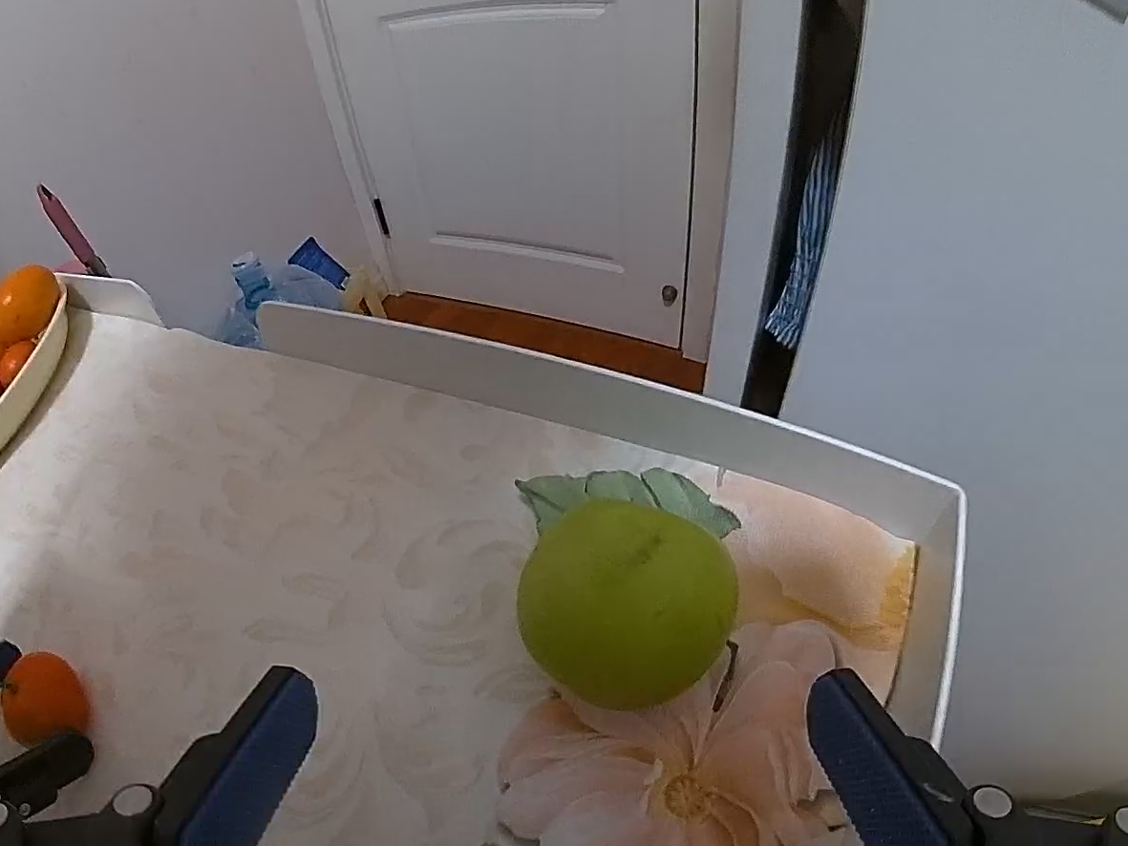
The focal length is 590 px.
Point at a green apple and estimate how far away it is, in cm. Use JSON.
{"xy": [628, 603], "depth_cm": 11.8}
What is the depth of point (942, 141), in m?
0.119
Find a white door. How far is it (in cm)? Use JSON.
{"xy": [538, 97], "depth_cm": 86.2}
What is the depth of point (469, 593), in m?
0.171
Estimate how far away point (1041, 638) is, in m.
0.277
